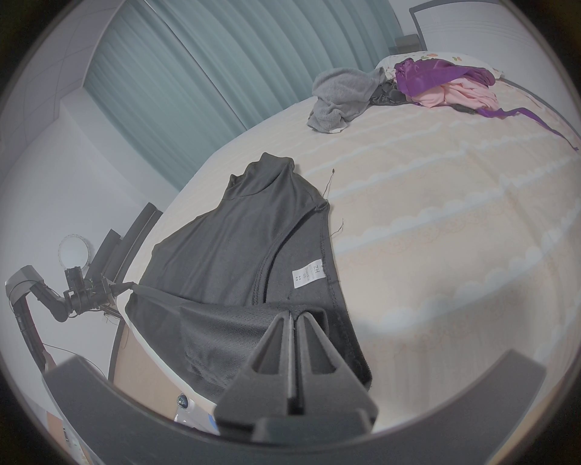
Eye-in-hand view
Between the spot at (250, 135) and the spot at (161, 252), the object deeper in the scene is the spot at (250, 135).
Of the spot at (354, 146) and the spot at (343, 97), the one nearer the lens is the spot at (354, 146).
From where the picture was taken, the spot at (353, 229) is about 152 mm away.
